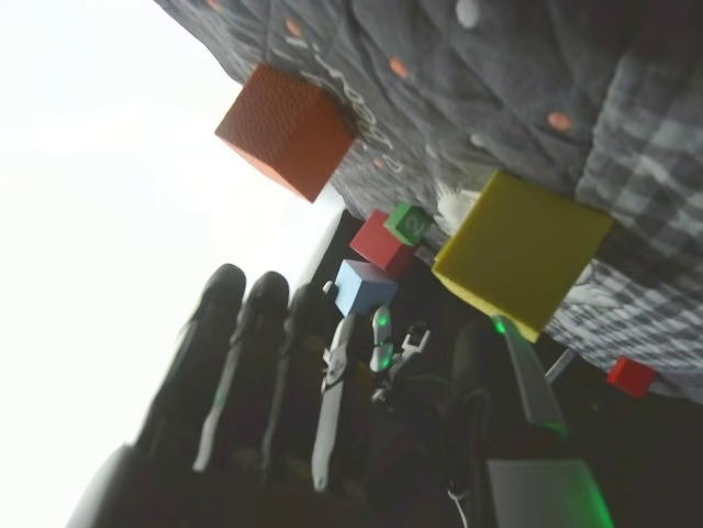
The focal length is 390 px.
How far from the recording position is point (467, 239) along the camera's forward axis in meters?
0.141

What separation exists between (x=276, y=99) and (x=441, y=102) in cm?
9.8

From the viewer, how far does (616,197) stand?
0.109m

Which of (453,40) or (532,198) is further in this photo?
(532,198)

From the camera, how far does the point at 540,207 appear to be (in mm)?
131

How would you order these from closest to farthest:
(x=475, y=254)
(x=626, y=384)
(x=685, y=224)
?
(x=685, y=224) → (x=475, y=254) → (x=626, y=384)

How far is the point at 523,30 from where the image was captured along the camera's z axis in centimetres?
7.8

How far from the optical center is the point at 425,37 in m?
0.097

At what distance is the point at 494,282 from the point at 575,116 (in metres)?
0.061

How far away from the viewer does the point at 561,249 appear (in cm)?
12.8

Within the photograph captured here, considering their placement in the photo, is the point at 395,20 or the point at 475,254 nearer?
the point at 395,20

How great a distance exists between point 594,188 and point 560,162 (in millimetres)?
14

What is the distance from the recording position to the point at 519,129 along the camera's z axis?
10.7 centimetres

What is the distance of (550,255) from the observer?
0.425 feet

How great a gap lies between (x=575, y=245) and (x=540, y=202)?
19 mm

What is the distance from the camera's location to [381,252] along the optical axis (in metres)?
0.387

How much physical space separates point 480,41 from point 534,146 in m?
0.036

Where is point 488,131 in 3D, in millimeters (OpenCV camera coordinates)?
(40, -53, 118)

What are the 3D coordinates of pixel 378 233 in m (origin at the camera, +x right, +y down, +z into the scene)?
(0.018, -0.067, 0.387)

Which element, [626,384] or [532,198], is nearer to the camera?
[532,198]

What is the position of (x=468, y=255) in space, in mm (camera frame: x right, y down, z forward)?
(39, -16, 140)

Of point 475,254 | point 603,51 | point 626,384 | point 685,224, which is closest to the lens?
point 603,51
